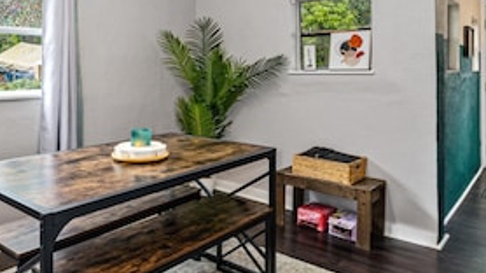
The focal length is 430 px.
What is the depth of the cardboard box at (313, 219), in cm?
333.4
